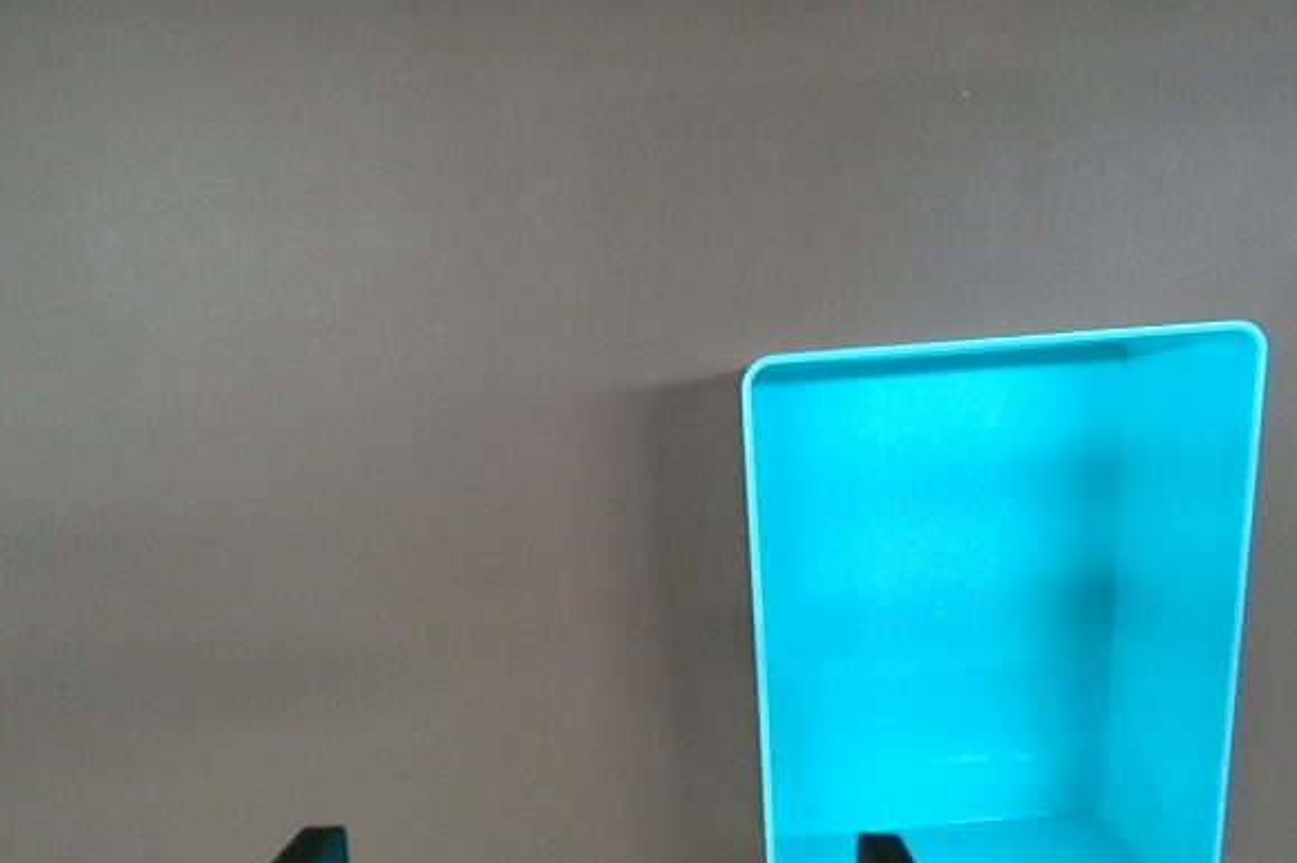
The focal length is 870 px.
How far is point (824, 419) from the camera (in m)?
0.50
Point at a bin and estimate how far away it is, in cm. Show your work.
Location: (1231, 647)
Edge pixels: (756, 655), (1239, 629)
Span in the image = sqrt((1239 - 756)**2 + (655 - 629)**2) = 484 px
Physical span ~ 25.3 cm
Distance from the camera = focal length * physical span / span in the image = 870 * 25.3 / 484 = 45.5 cm
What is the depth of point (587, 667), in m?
0.52
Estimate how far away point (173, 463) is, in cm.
49.2
